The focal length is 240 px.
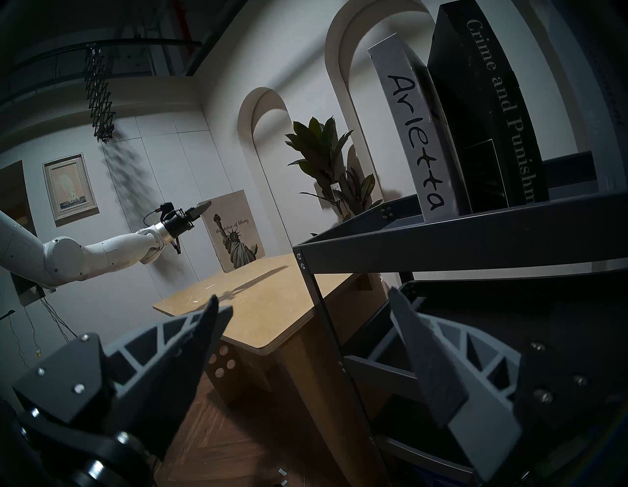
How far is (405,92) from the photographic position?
24.2 cm

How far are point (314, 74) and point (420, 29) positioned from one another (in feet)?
2.677

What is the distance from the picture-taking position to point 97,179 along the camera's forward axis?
189.1 cm

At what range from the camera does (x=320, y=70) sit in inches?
65.21

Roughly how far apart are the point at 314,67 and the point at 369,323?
189.7cm

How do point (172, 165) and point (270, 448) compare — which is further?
point (172, 165)

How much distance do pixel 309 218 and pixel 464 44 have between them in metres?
2.334

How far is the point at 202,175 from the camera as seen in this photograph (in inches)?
103.28

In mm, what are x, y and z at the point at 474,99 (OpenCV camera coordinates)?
(170, -150, 214)

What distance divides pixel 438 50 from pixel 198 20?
4.903 metres

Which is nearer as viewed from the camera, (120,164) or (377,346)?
(377,346)

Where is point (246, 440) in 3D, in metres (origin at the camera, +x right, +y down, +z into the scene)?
(-0.337, 1.026, 1.114)

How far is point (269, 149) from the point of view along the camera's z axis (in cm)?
254.2

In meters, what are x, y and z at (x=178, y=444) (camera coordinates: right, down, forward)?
(-0.783, 1.185, 1.176)

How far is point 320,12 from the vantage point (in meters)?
1.465

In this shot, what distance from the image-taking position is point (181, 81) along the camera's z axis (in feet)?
8.241

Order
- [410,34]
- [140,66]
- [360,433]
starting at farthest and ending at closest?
[140,66]
[410,34]
[360,433]

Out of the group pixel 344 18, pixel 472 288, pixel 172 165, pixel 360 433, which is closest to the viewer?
pixel 472 288

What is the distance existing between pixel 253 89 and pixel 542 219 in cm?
254.4

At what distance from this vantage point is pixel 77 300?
1.664 meters

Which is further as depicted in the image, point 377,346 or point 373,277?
point 373,277

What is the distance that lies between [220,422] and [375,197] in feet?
6.179

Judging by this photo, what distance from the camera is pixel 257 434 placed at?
1.139 meters
